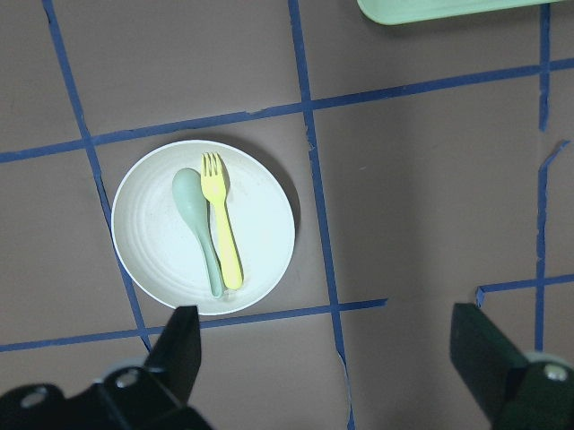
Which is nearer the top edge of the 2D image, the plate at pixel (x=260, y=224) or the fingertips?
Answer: the plate at pixel (x=260, y=224)
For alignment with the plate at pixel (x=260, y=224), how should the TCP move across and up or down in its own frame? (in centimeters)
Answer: left: 5.6, down: 3.7
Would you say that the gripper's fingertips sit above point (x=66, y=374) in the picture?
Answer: yes
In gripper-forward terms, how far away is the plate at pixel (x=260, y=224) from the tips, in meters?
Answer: 0.306
